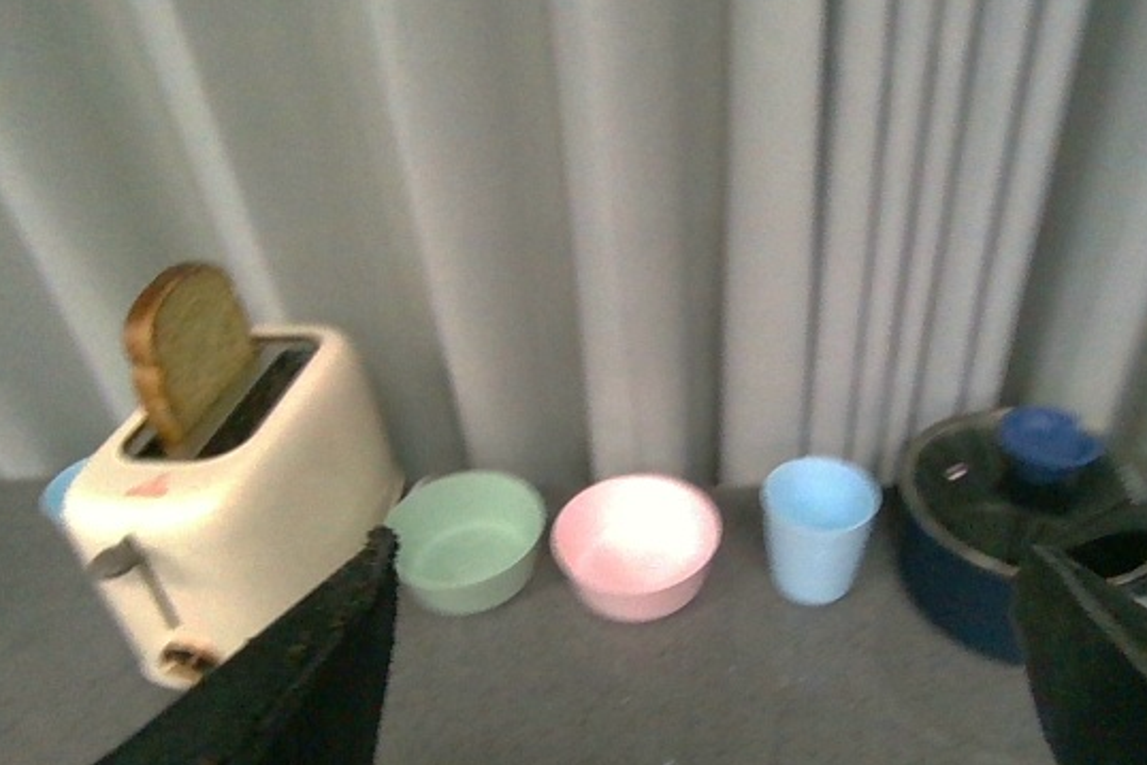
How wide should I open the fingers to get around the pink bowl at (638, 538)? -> 4.5 inches.
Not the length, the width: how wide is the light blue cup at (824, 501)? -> 2.6 inches.
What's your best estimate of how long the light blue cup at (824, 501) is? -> 4.0 inches.
